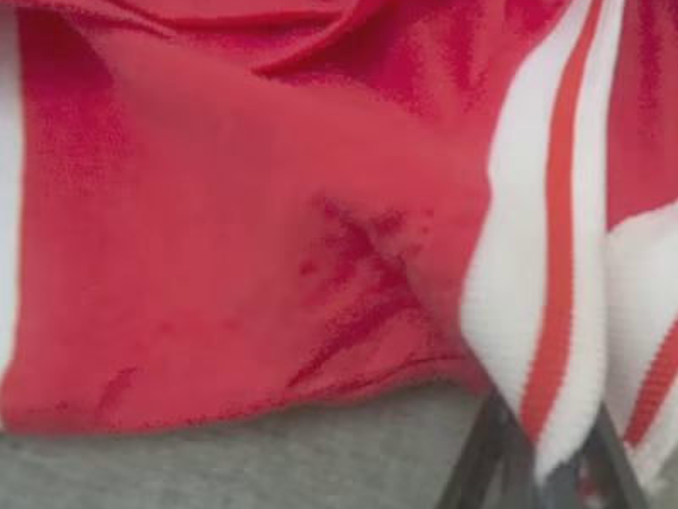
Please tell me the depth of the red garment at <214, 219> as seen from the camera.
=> 12.7 centimeters.
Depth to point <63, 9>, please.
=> 14.1 centimeters.
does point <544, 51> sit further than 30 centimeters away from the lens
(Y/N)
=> N.
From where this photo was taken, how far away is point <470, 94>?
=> 13.9 centimeters.
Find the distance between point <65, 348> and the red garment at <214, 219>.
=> 2.6 centimeters.
